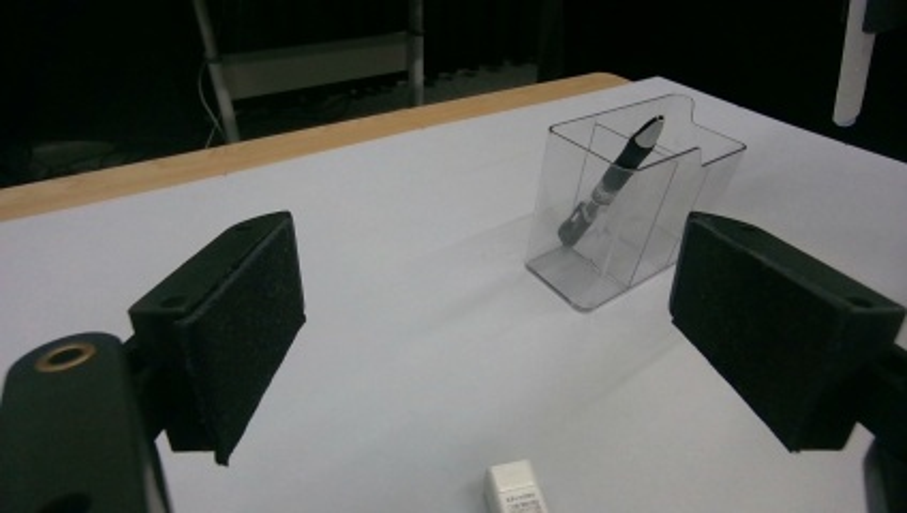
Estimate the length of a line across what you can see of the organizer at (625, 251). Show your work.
True span ≈ 16.2 cm
Edge pixels: (551, 287), (679, 95)
Span in the image = √((679 - 551)² + (287 - 95)²) = 231 px
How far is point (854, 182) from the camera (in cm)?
44.7
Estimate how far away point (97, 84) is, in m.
1.557
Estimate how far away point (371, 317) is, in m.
0.286
